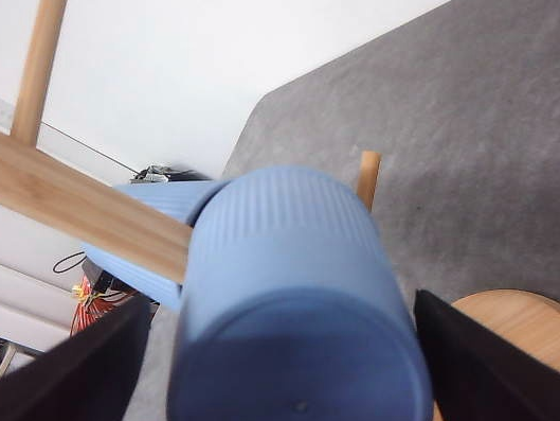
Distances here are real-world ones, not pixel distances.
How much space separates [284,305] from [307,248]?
0.016 metres

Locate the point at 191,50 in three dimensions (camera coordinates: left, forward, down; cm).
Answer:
(17.4, 93.1, -31.4)

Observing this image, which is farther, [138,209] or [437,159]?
[437,159]

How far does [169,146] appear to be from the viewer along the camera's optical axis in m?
1.469

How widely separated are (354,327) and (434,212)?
363mm

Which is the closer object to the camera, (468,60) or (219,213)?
(219,213)

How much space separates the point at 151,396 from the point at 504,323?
0.593 meters

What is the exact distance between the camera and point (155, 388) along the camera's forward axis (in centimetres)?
75.6

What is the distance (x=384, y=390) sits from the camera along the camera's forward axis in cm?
9.6

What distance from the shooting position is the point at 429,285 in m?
0.398

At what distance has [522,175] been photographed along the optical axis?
37.2 centimetres

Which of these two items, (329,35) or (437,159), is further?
(329,35)

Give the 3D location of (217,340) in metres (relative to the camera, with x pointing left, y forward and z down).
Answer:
(0.012, 0.091, 0.024)

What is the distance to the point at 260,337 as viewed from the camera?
0.091 meters

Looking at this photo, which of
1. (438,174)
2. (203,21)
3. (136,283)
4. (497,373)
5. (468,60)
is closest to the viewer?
(497,373)

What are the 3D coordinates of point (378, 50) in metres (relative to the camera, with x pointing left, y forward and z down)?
(-0.137, 0.659, -0.222)

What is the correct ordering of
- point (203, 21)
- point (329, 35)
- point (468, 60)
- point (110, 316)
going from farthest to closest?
point (203, 21) > point (329, 35) > point (468, 60) > point (110, 316)

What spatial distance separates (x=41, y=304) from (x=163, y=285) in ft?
7.576

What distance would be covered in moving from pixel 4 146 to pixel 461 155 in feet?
1.228

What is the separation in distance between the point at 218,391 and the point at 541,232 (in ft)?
1.021

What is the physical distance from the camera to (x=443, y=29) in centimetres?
55.2

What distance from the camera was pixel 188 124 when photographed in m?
1.257

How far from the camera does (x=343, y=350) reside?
0.305 ft
